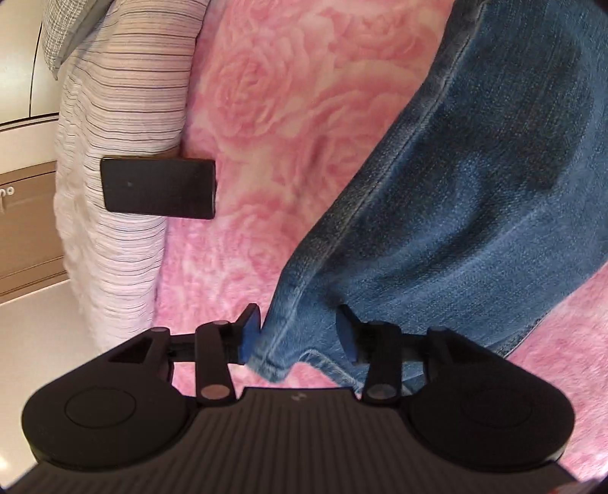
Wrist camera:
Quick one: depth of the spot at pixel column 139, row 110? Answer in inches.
9.5 inches.
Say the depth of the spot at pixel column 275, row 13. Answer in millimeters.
204 millimeters.
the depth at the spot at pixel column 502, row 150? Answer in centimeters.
12.5 centimeters.
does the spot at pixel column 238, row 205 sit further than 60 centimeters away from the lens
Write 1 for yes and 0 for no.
0
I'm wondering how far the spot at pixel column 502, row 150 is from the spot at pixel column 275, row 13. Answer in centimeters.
23.8 centimeters.
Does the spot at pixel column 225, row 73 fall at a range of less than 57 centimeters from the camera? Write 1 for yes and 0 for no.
1
